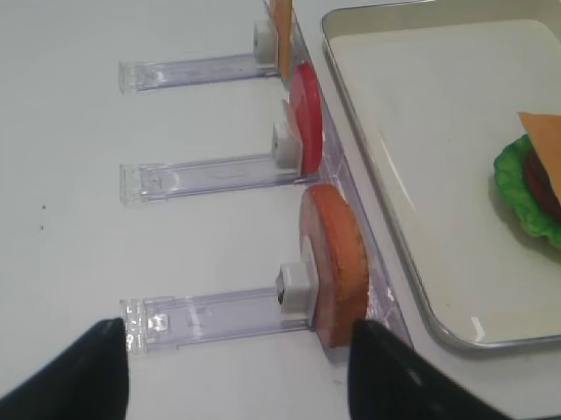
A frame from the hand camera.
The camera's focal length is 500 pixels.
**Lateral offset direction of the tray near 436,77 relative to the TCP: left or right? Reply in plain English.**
To grasp the tray near 436,77, the jaws have to slide right.

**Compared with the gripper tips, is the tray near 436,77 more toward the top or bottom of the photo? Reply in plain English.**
The tray near 436,77 is nearer the top of the photo than the gripper tips.

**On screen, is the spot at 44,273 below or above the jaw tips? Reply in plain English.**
In the camera image, the spot at 44,273 is above the jaw tips.

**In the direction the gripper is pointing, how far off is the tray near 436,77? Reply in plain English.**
The fingertips would come level with the tray near 436,77 after a forward move of 39.1 cm.

